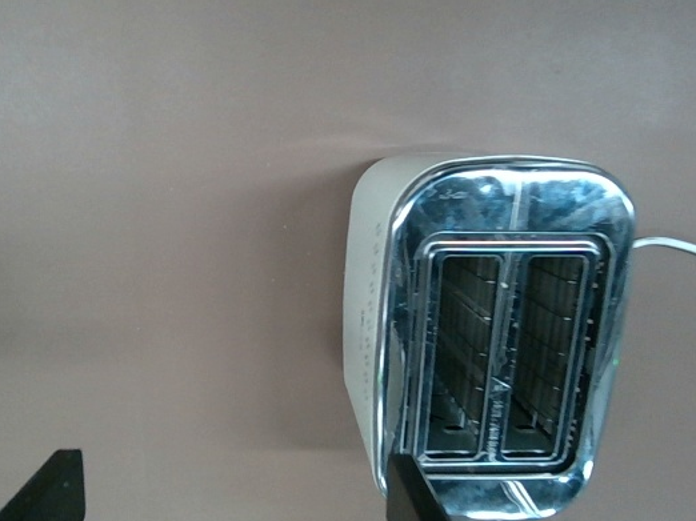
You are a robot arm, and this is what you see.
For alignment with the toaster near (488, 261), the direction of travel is right.
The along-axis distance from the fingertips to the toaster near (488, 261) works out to 0.17 m.
